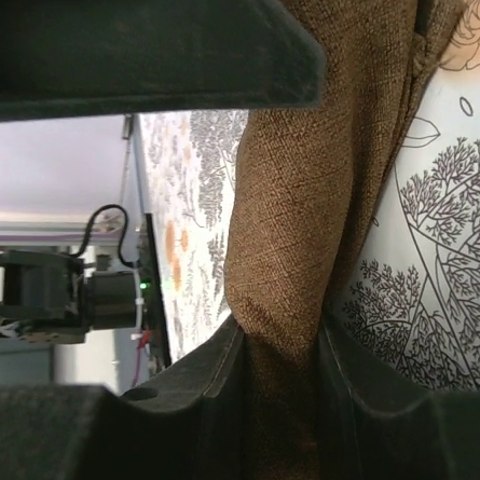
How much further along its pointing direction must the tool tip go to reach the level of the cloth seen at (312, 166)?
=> 6 mm
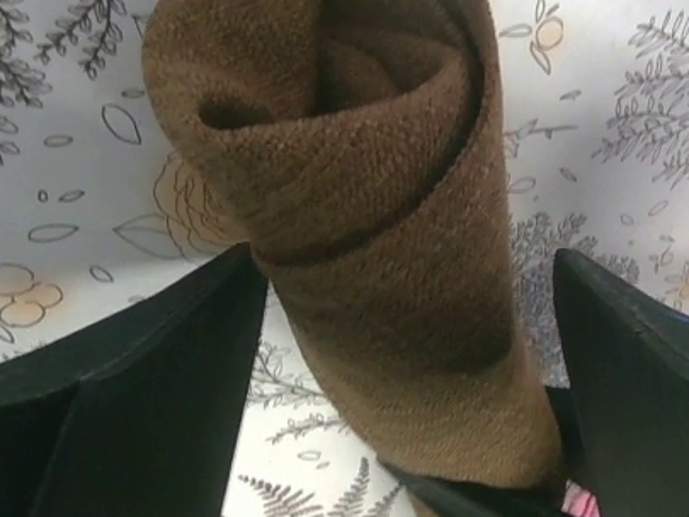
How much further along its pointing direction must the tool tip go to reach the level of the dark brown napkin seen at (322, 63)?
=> 13 mm
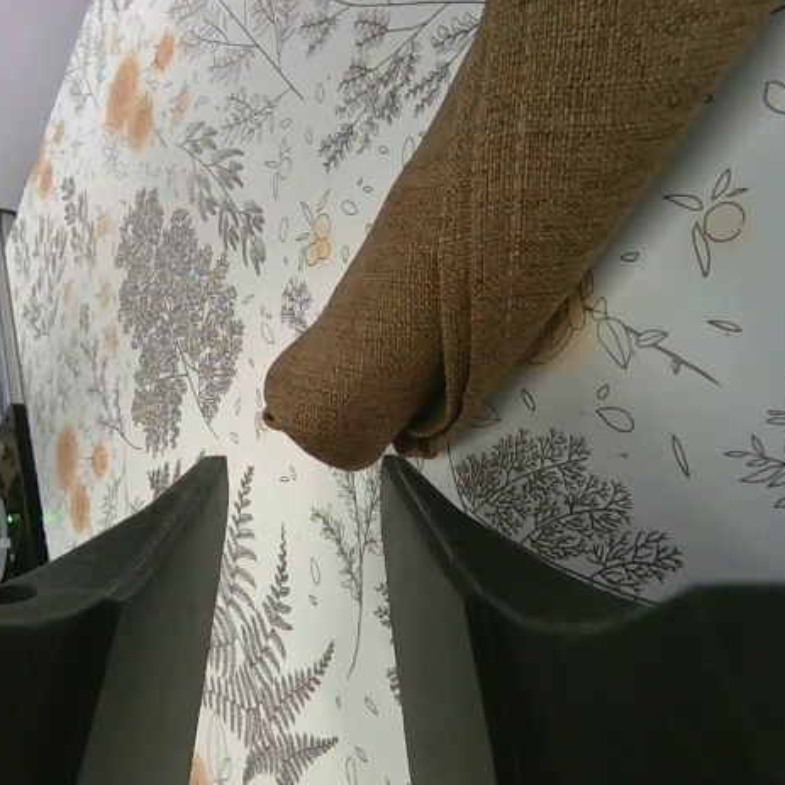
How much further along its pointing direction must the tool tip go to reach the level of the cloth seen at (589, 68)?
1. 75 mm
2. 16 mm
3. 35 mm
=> 3. 35 mm
